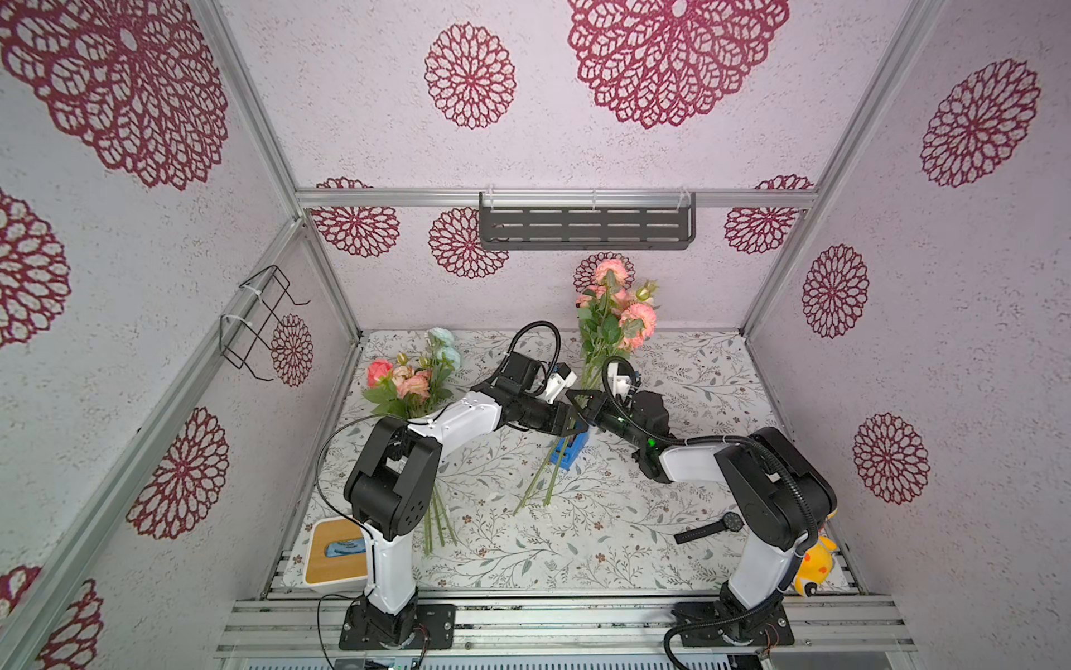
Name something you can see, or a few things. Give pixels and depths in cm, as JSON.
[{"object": "mixed pastel flower bouquet", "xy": [416, 384], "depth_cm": 100.9}]
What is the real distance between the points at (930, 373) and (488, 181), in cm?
91.8
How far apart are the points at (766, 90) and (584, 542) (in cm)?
96.3
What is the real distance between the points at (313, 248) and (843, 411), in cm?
129.0
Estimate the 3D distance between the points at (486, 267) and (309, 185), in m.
0.443
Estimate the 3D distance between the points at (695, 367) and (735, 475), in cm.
67.4
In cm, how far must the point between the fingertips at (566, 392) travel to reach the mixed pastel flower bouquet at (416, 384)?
37.2
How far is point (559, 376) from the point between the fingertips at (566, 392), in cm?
7.4
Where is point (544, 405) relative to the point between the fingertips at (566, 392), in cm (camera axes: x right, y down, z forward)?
-5.1, 2.2, -8.7
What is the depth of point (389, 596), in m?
0.611
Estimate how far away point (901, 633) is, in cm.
75.5
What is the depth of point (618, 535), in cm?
86.9
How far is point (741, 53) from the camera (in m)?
0.759
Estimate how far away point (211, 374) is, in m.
0.687
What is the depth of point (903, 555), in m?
0.757
